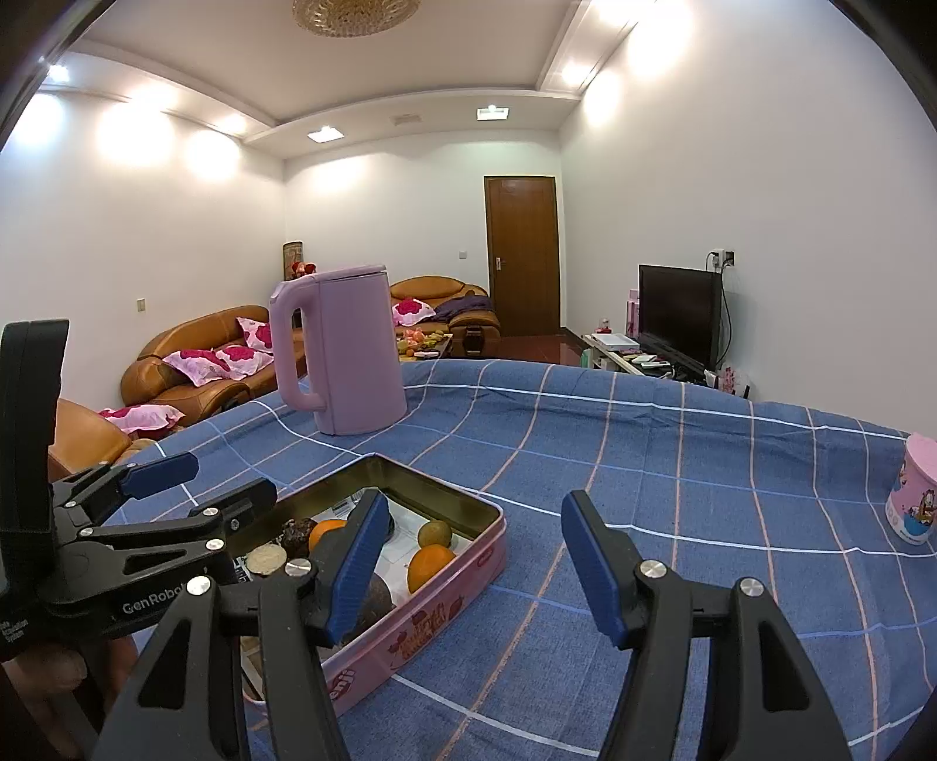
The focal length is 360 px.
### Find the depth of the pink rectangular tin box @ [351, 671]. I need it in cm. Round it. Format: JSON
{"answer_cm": 14}

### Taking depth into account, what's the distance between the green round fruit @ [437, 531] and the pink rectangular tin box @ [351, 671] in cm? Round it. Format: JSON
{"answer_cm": 13}

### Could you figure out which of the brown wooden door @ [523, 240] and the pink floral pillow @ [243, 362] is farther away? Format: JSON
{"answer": "brown wooden door"}

